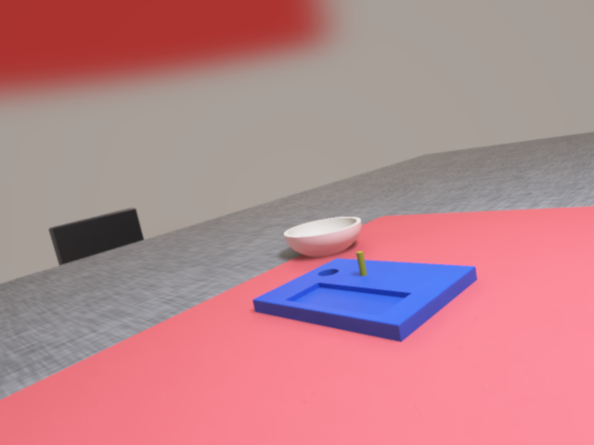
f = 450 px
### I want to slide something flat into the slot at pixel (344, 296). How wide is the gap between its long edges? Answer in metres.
about 0.036 meters

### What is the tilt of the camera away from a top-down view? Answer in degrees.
about 80 deg

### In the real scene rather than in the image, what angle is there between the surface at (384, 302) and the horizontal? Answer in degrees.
about 1 deg

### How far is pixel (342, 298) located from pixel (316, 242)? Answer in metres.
about 0.130 meters

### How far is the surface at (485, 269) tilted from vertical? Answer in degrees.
about 90 deg

